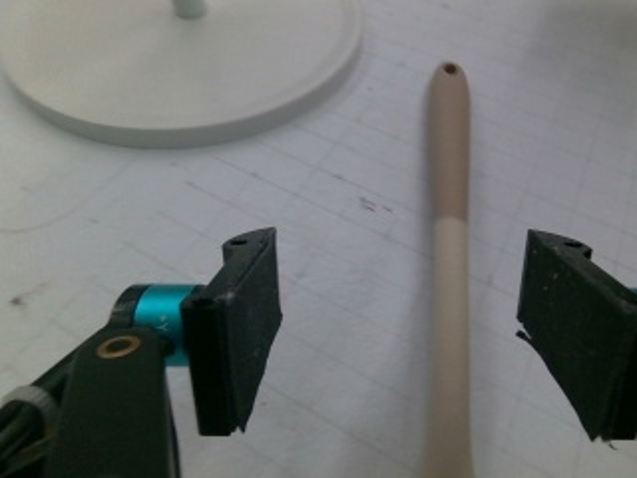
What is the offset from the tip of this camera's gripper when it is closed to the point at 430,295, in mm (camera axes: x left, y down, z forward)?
(-27, 16, 64)

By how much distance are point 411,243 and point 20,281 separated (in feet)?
0.530

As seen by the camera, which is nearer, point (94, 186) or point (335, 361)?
point (335, 361)

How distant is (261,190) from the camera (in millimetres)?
208

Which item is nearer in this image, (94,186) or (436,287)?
(436,287)

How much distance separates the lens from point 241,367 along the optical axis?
79 mm

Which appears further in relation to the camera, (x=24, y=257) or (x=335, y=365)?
(x=24, y=257)

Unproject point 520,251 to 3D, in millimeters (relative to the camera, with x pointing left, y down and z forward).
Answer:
(-91, 6, 186)

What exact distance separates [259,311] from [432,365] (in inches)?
3.65

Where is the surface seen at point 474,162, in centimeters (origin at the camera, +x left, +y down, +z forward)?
(-8.1, -3.9, 21.6)

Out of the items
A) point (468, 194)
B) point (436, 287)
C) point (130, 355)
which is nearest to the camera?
point (130, 355)

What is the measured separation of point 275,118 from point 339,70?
0.158 feet

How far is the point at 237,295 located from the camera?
3.08 inches

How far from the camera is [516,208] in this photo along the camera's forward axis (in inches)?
7.86

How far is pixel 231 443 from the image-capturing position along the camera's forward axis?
0.487 feet

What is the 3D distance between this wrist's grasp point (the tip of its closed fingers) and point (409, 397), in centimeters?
6.7

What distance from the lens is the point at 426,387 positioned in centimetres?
15.6

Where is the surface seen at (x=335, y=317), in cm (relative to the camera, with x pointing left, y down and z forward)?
(-0.7, 3.1, 17.2)

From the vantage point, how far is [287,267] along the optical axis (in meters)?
0.185

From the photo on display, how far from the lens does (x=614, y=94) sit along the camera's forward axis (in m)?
0.245

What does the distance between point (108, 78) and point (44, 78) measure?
0.104 feet

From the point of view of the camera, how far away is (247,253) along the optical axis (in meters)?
0.093

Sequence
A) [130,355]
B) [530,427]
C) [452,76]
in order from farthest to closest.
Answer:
[452,76] → [530,427] → [130,355]

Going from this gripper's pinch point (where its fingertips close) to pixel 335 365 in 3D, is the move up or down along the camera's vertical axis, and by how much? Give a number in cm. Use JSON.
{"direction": "down", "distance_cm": 4.0}

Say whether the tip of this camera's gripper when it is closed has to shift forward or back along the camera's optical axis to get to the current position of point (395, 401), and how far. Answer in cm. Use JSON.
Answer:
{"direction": "forward", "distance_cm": 4.1}

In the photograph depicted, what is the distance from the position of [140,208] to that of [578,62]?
0.273 metres

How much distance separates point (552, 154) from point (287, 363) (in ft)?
0.567
